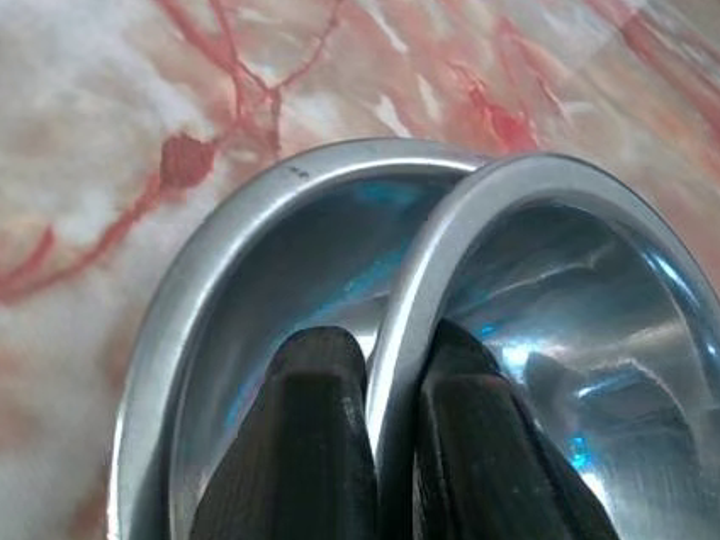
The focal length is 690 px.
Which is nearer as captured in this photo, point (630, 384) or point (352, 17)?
point (630, 384)

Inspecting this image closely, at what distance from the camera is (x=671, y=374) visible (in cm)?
15.1

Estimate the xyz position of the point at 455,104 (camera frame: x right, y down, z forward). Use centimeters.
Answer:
(3.7, -6.5, 27.9)

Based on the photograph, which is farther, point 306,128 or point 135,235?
point 306,128

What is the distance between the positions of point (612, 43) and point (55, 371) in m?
0.381

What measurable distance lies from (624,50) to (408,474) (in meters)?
0.407

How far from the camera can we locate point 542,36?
1.195 ft

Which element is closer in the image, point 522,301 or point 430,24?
point 522,301

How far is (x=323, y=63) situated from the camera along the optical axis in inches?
9.62

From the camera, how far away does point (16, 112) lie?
16.4cm

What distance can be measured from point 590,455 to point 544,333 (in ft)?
0.099

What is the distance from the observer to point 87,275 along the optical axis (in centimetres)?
15.1

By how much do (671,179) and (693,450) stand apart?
0.800ft

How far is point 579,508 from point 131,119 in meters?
0.157

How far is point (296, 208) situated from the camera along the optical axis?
0.138m

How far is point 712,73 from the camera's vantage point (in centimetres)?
50.5

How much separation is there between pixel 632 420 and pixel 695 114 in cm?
34.4

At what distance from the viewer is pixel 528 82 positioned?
1.069ft

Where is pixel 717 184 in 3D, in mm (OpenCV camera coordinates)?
(198, -47, 398)

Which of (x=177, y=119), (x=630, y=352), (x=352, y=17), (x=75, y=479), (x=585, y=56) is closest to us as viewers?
(x=75, y=479)

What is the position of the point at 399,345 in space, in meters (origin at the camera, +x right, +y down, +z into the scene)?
(0.005, 0.009, 0.083)

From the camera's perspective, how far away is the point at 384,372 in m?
0.082

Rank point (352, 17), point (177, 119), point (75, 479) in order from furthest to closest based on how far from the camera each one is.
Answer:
point (352, 17) > point (177, 119) > point (75, 479)
